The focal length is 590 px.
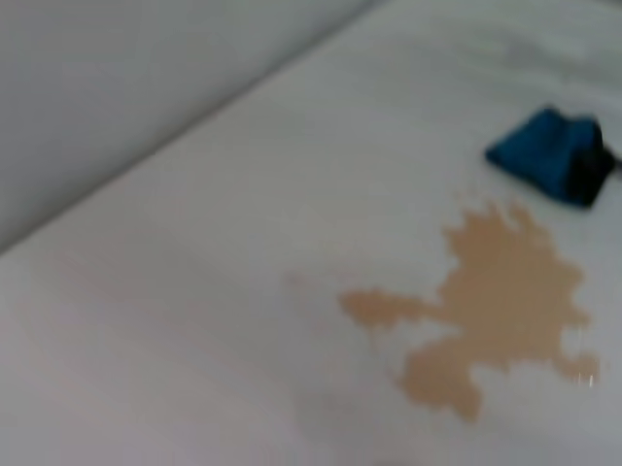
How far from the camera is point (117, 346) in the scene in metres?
0.389

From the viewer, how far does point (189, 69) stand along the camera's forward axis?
1.806 ft

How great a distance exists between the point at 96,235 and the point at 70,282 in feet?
0.152

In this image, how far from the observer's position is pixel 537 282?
445 millimetres

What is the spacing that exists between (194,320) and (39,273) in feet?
0.405

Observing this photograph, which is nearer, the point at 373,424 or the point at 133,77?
the point at 373,424

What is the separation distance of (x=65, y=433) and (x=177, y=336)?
0.086m

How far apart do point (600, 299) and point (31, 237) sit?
16.86 inches

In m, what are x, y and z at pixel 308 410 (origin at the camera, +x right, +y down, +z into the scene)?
(0.002, 0.107, 0.362)

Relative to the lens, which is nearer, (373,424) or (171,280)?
(373,424)

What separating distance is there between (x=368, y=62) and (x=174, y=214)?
0.312m

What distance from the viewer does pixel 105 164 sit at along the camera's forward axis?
515 mm

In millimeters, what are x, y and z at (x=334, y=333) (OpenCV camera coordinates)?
(21, 67, 402)

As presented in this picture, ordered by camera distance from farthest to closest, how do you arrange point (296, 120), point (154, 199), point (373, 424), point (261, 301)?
point (296, 120) > point (154, 199) > point (261, 301) > point (373, 424)

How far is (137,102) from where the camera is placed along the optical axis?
514 mm

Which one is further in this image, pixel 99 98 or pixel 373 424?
pixel 99 98

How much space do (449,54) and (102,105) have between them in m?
0.404

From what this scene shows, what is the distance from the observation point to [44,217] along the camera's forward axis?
489 millimetres

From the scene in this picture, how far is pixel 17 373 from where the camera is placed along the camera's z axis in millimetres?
376

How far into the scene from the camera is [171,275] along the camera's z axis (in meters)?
0.430

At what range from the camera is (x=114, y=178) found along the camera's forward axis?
0.522 metres

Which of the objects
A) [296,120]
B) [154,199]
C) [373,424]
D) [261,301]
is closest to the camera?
[373,424]

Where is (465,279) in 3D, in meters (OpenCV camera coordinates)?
(0.120, 0.033, 0.443)
